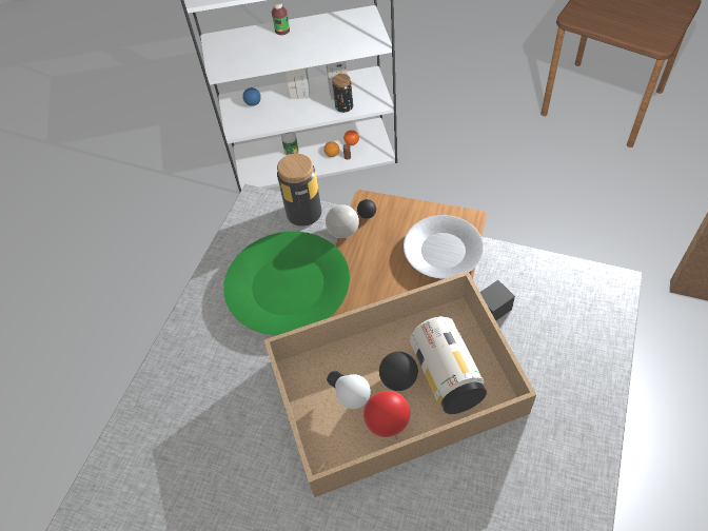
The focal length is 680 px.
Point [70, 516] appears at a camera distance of 1.09 m.
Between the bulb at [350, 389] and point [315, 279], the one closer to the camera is the bulb at [350, 389].
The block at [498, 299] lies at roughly 1.21 m from the camera.
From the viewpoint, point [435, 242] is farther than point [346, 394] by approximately 0.26 m.
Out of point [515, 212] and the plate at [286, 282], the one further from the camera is point [515, 212].
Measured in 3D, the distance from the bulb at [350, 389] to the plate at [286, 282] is 0.31 m.
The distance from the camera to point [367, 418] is 1.09 m.
